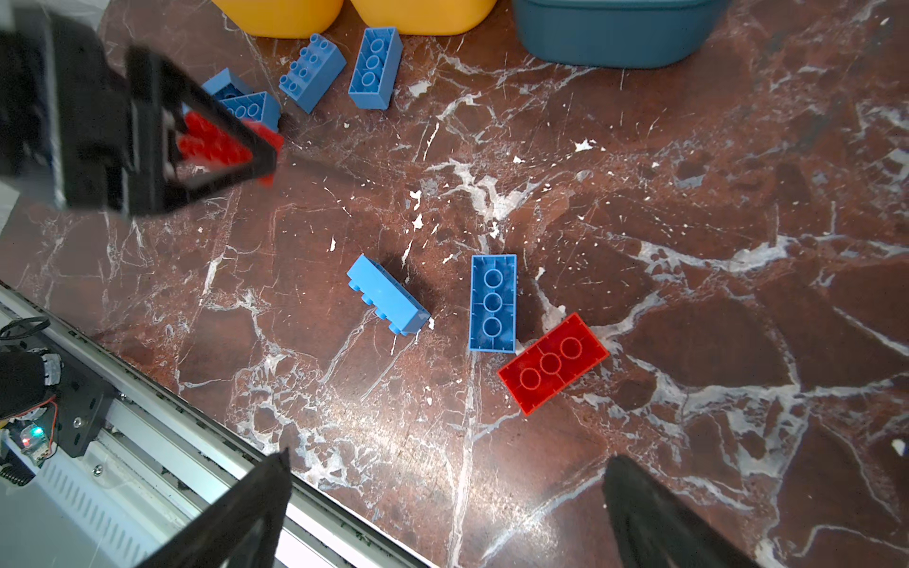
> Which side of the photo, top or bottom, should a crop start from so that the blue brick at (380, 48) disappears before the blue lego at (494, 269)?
top
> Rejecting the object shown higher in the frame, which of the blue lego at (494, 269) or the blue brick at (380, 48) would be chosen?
the blue lego
